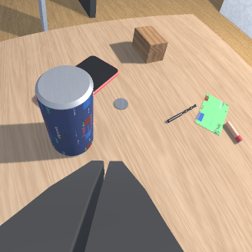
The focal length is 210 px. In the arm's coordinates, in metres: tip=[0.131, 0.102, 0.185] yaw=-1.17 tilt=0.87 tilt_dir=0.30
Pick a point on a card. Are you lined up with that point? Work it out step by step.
Card: at (212, 114)
Spot straight below the gripper: (100, 215)
Error right in the image ≈ 0.199 m
Error up in the image ≈ 0.178 m
Image right, in the arm's axes = (cos(yaw), sin(yaw)) = (cos(-1.17), sin(-1.17)) = (0.390, -0.921)
Image up, in the arm's axes = (-sin(yaw), cos(yaw)) = (0.921, 0.390)
Move = error right × image right + error up × image up = 0.199 × (0.390, -0.921) + 0.178 × (0.921, 0.390) = (0.242, -0.114) m
New position = tip + move = (0.131, 0.102) + (0.242, -0.114) = (0.373, -0.012) m
Distance to move = √(0.242² + (-0.114)²) = 0.268 m
Lined up (within 0.02 m)? 0.268 ≥ 0.02, so no
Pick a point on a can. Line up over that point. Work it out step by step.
Can: at (66, 107)
Spot straight below the gripper: (100, 215)
Error right in the image ≈ -0.041 m
Error up in the image ≈ 0.085 m
Image right, in the arm's axes = (cos(yaw), sin(yaw)) = (cos(-1.17), sin(-1.17)) = (0.390, -0.921)
Image up, in the arm's axes = (-sin(yaw), cos(yaw)) = (0.921, 0.390)
Move = error right × image right + error up × image up = -0.041 × (0.390, -0.921) + 0.085 × (0.921, 0.390) = (0.062, 0.071) m
New position = tip + move = (0.131, 0.102) + (0.062, 0.071) = (0.193, 0.173) m
Distance to move = √(0.062² + 0.071²) = 0.094 m
Lined up already (within 0.02 m)? 0.094 ≥ 0.02, so no
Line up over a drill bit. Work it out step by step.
Drill bit: at (180, 114)
Spot straight below the gripper: (100, 215)
Error right in the image ≈ 0.131 m
Error up in the image ≈ 0.173 m
Image right, in the arm's axes = (cos(yaw), sin(yaw)) = (cos(-1.17), sin(-1.17)) = (0.390, -0.921)
Image up, in the arm's axes = (-sin(yaw), cos(yaw)) = (0.921, 0.390)
Move = error right × image right + error up × image up = 0.131 × (0.390, -0.921) + 0.173 × (0.921, 0.390) = (0.210, -0.053) m
New position = tip + move = (0.131, 0.102) + (0.210, -0.053) = (0.341, 0.049) m
Distance to move = √(0.210² + (-0.053)²) = 0.217 m
Lined up already (within 0.02 m)? 0.217 ≥ 0.02, so no
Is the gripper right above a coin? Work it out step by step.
Coin: at (120, 104)
Spot straight below the gripper: (100, 215)
Error right in the image ≈ 0.024 m
Error up in the image ≈ 0.188 m
Image right, in the arm's axes = (cos(yaw), sin(yaw)) = (cos(-1.17), sin(-1.17)) = (0.390, -0.921)
Image up, in the arm's axes = (-sin(yaw), cos(yaw)) = (0.921, 0.390)
Move = error right × image right + error up × image up = 0.024 × (0.390, -0.921) + 0.188 × (0.921, 0.390) = (0.183, 0.051) m
New position = tip + move = (0.131, 0.102) + (0.183, 0.051) = (0.314, 0.153) m
Distance to move = √(0.183² + 0.051²) = 0.190 m
Lined up (within 0.02 m)? 0.190 ≥ 0.02, so no
